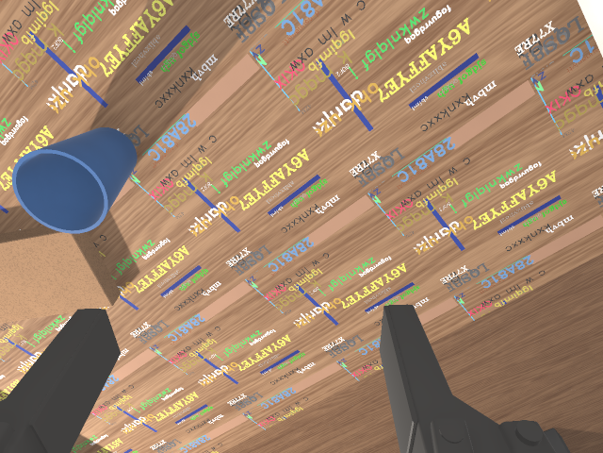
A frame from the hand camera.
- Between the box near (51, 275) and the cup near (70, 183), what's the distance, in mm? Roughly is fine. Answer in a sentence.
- The box near (51, 275) and the cup near (70, 183) are 137 mm apart.
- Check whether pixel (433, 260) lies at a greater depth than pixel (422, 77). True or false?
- true
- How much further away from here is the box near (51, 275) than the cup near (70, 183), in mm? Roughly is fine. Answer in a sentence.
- The box near (51, 275) is farther from the camera than the cup near (70, 183) by 76 mm.
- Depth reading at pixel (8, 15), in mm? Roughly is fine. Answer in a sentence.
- The depth at pixel (8, 15) is 344 mm.
